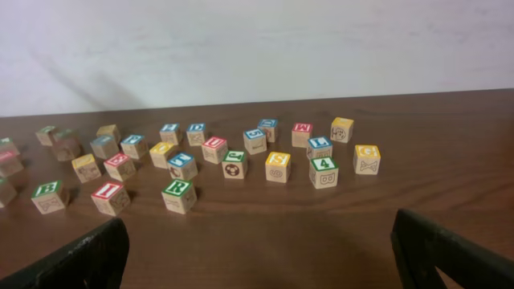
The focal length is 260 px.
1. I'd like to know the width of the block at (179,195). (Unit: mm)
47
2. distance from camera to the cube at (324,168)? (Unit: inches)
13.3
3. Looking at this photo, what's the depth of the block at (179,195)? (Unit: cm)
31.8
